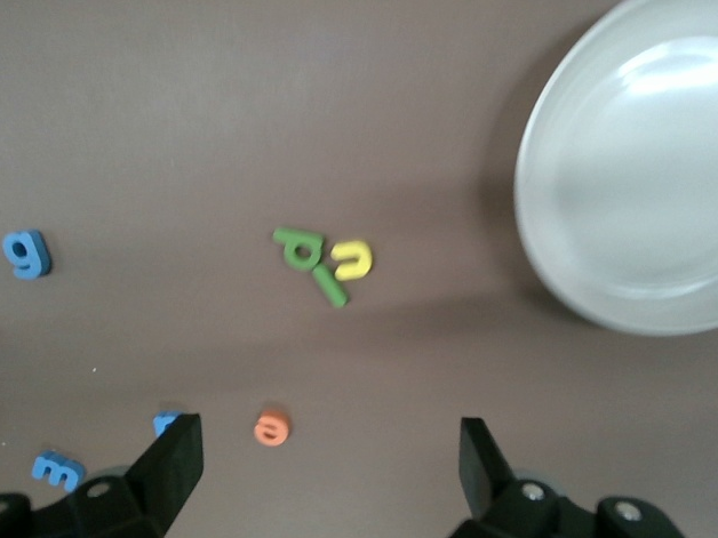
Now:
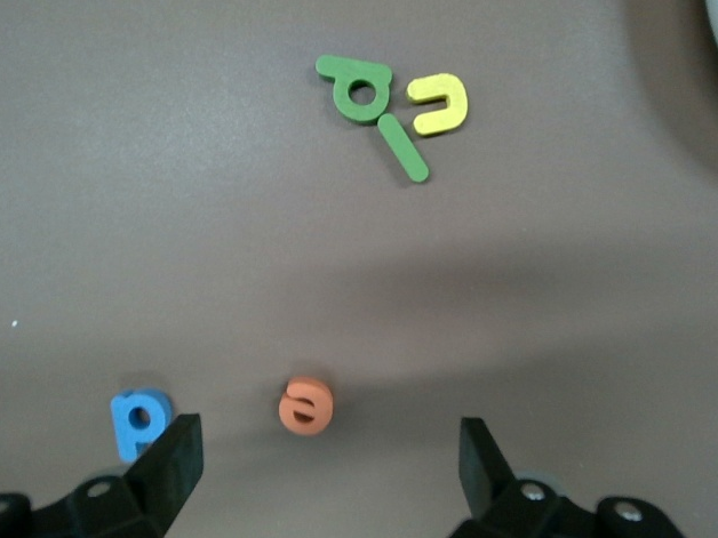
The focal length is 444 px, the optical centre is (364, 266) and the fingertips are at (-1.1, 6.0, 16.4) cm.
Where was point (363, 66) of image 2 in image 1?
[303, 237]
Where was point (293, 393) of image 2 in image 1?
[263, 421]
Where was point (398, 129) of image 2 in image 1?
[326, 275]
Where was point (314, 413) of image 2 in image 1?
[277, 433]
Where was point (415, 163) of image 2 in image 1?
[338, 295]
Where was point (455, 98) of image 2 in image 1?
[363, 258]
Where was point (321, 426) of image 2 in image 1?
[282, 441]
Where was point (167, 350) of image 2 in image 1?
[184, 391]
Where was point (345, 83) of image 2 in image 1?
[292, 248]
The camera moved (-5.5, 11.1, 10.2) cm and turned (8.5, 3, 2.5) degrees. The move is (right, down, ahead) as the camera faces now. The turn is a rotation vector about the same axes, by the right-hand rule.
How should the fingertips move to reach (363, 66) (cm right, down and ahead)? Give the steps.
Match in image 1: (303, 237)
Lens distortion: small
With the camera's turn undone = (303, 237) rotated by (-8.5, -3, -2.5) degrees = (279, 306)
Disparity in y = 306 - 66 = 240 px
Pixels from centre = 306 - 266 = 40 px
Depth = (focal length * move down - pixels from centre * move ahead) / disparity = (444 * 11.1 - 40 * 10.2) / 240 = (4928.4 - 408) / 240 = 4520.4 / 240 = 18.8 cm
Right of the camera = (x - centre x) * depth / focal length = (363 - 364) * 18.8 / 444 = 0.0 cm
Down from the camera = (y - centre y) * depth / focal length = (66 - 266) * 18.8 / 444 = -8.5 cm
Offset = (right, down, depth) - fingertips = (0.0, -8.5, 18.8) - (-1.1, 6.0, 16.4) = (1.1, -14.5, 2.4) cm
Between the fingers? no
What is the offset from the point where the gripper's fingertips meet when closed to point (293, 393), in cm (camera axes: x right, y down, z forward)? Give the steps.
Match in image 1: (263, 421)
Lens distortion: small
With the camera's turn undone = (263, 421) rotated by (-8.5, -3, -2.5) degrees = (239, 508)
Disparity in y = 508 - 393 = 115 px
Pixels from centre = 508 - 266 = 242 px
Depth = (focal length * move down - pixels from centre * move ahead) / disparity = (444 * 11.1 - 242 * 10.2) / 115 = (4928.4 - 2468.4) / 115 = 2460 / 115 = 21.4 cm
Right of the camera = (x - centre x) * depth / focal length = (293 - 364) * 21.4 / 444 = -3.4 cm
Down from the camera = (y - centre y) * depth / focal length = (393 - 266) * 21.4 / 444 = 6.1 cm
Offset = (right, down, depth) - fingertips = (-3.4, 6.1, 21.4) - (-1.1, 6.0, 16.4) = (-2.3, 0.1, 5.0) cm
Between the fingers? no
